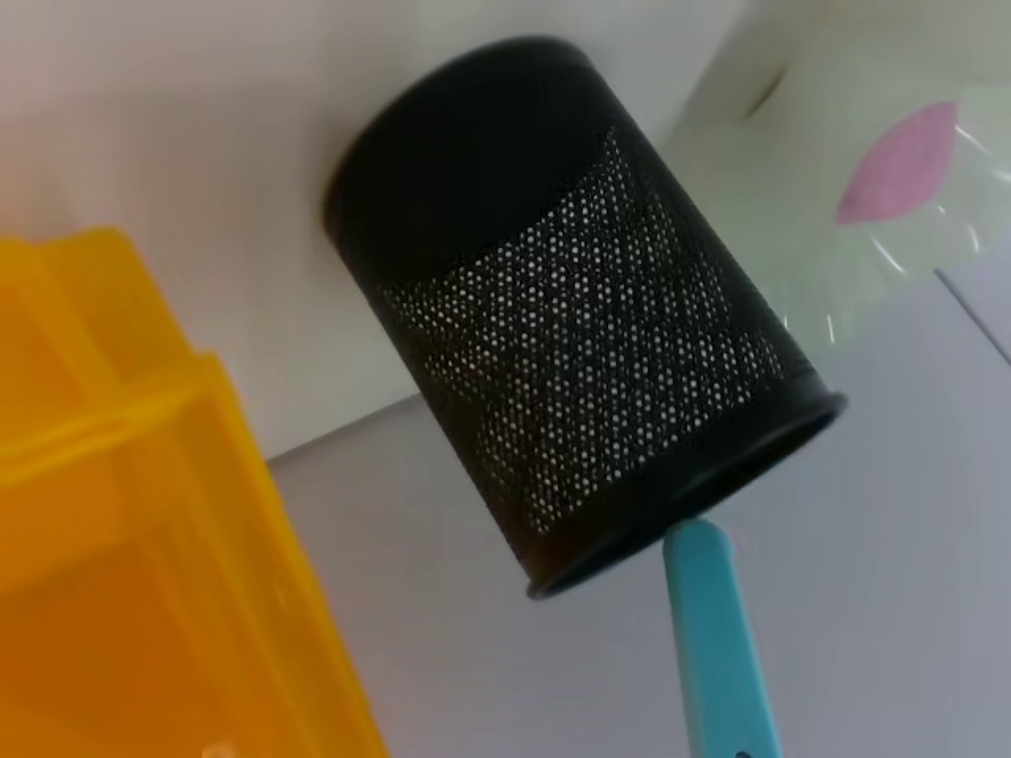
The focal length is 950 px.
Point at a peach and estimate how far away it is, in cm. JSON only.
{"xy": [901, 158], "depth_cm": 28.8}
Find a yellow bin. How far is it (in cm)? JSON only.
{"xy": [127, 521], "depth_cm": 31.1}
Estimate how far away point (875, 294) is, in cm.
42.3
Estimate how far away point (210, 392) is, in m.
0.135
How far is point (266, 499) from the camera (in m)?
0.142
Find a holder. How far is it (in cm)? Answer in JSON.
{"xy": [585, 379], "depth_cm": 19.1}
